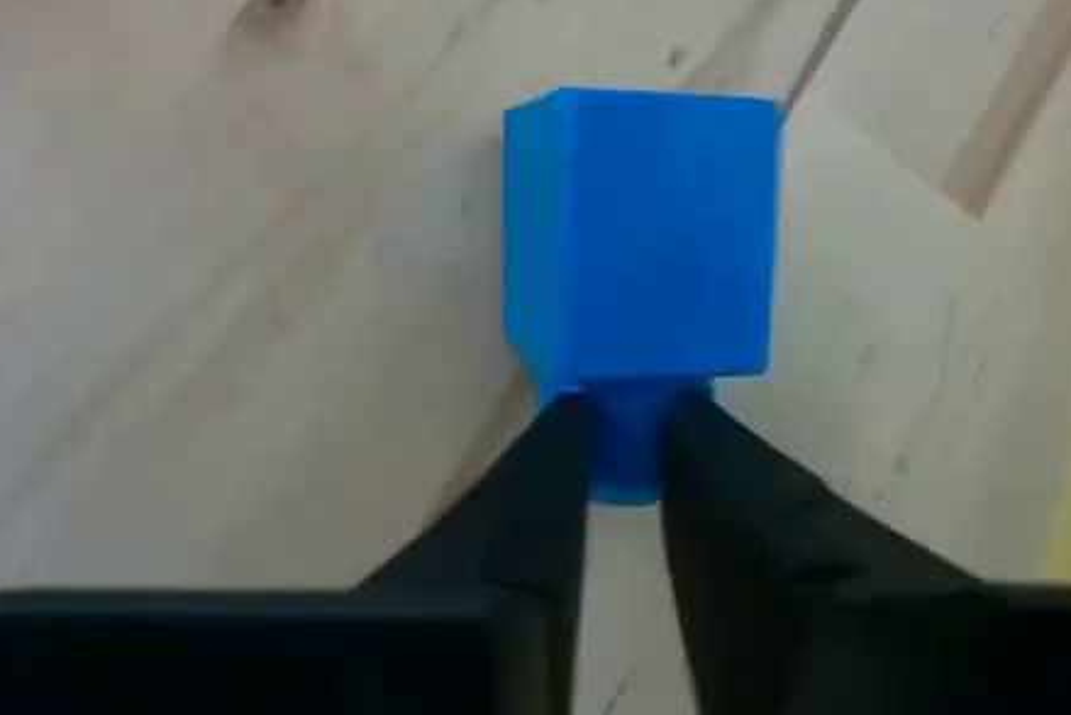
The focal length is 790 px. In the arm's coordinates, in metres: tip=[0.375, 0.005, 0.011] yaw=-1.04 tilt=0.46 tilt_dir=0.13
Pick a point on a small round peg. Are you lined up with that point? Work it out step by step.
Small round peg: at (628, 442)
Spot straight below the gripper: (576, 406)
Offset right in the picture ~ -0.001 m
Offset up in the picture ~ -0.002 m
Picture right, in the arm's axes = (cos(yaw), sin(yaw)) = (cos(-1.04), sin(-1.04)) = (0.506, -0.862)
Picture up, in the arm's axes = (-sin(yaw), cos(yaw)) = (0.862, 0.506)
Move = offset right * picture right + offset up * picture up = -0.001 * (0.506, -0.862) + (-0.002) * (0.862, 0.506) = (-0.002, 0.000) m
Target = tip + move = (0.375, 0.005) + (-0.002, 0.000) = (0.373, 0.005) m
Length of the move = sqrt((-0.002)**2 + 0.000**2) = 0.002 m
Lined up (within 0.02 m)? 0.002 < 0.02, so yes
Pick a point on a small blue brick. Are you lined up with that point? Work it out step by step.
Small blue brick: at (640, 237)
Spot straight below the gripper: (576, 406)
Offset right in the picture ~ -0.001 m
Offset up in the picture ~ 0.025 m
Picture right, in the arm's axes = (cos(yaw), sin(yaw)) = (cos(-1.04), sin(-1.04)) = (0.506, -0.862)
Picture up, in the arm's axes = (-sin(yaw), cos(yaw)) = (0.862, 0.506)
Move = offset right * picture right + offset up * picture up = -0.001 * (0.506, -0.862) + 0.025 * (0.862, 0.506) = (0.021, 0.014) m
Target = tip + move = (0.375, 0.005) + (0.021, 0.014) = (0.396, 0.019) m
Length of the move = sqrt(0.021**2 + 0.014**2) = 0.025 m
Lined up (within 0.02 m)? 0.025 >= 0.02, so no
